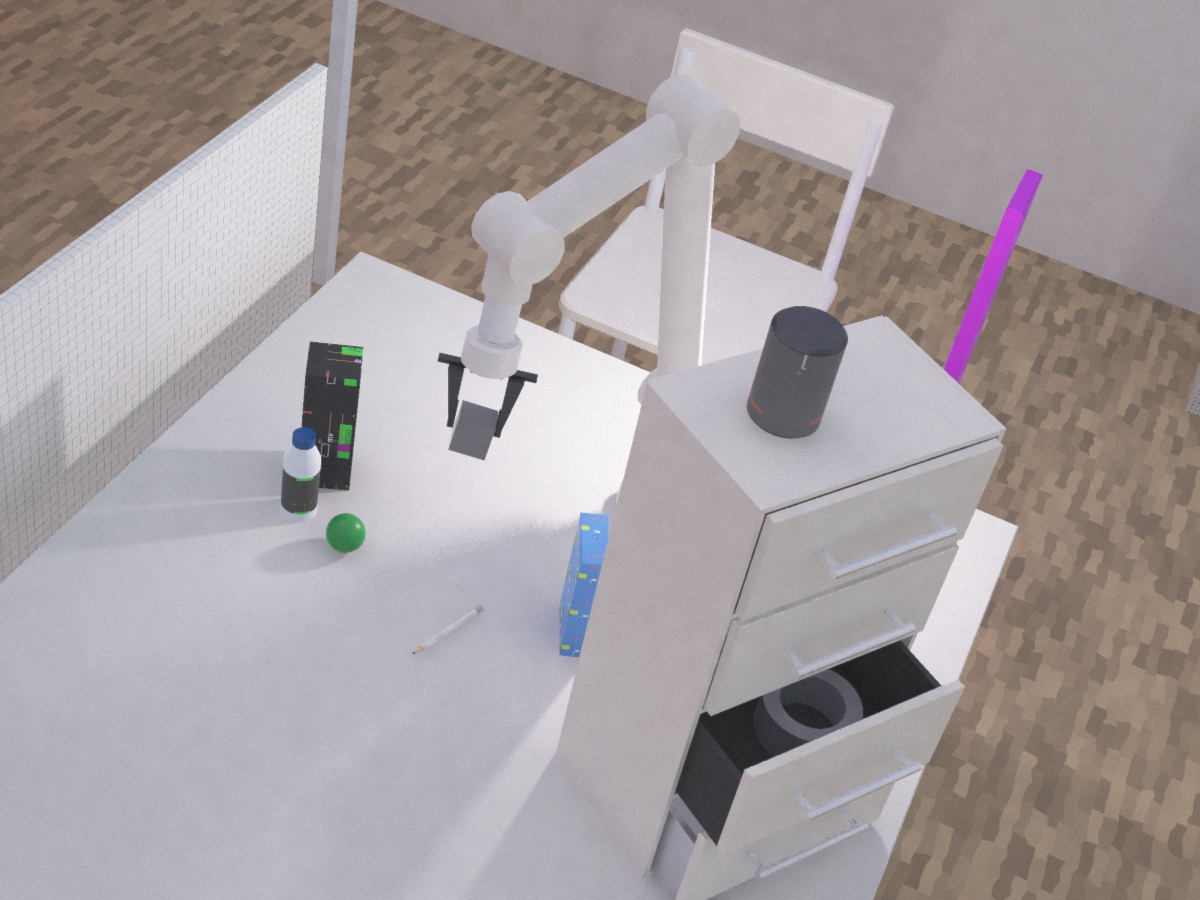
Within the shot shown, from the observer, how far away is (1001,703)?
10.626 ft

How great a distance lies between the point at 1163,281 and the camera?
4357mm

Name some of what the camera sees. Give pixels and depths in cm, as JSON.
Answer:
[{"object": "can", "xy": [796, 371], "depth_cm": 159.9}, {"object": "cube", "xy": [473, 430], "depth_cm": 203.8}]

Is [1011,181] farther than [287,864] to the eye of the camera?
Yes

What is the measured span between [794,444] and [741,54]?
5.554 feet

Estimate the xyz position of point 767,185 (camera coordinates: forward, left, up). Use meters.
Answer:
(4.475, -0.435, 0.687)

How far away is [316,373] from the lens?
7.240ft

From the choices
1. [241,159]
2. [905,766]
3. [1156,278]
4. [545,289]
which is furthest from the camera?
[1156,278]

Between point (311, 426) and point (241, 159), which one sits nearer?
point (311, 426)

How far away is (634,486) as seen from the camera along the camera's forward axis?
1753 millimetres

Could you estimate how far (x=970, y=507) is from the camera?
177.1 centimetres

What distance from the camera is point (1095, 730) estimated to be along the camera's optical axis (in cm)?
322.8

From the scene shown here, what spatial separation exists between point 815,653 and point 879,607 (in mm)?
84

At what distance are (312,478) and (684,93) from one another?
712mm

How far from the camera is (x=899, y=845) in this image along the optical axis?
2949 mm

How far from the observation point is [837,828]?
201.1 cm

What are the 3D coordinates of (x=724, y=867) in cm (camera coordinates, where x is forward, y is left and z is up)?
(190.5, -13.8, -46.2)

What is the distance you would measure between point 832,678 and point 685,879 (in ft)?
0.918
